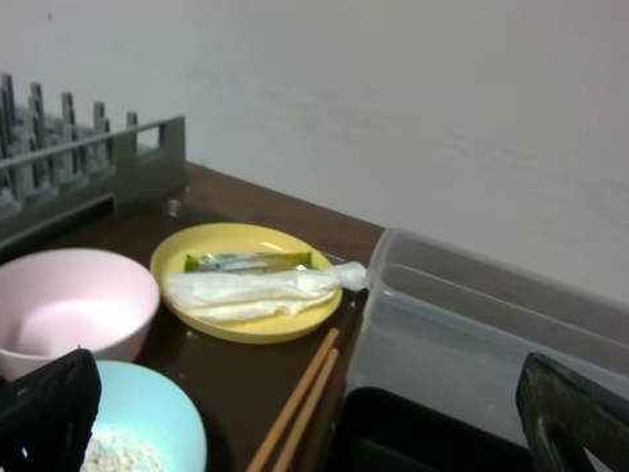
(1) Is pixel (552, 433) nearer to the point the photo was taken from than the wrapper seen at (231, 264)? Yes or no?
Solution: yes
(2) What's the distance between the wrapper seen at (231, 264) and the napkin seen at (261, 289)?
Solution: 5.4 cm
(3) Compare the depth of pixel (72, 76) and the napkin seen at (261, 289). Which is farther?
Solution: pixel (72, 76)
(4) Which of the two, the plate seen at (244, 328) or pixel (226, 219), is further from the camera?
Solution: pixel (226, 219)
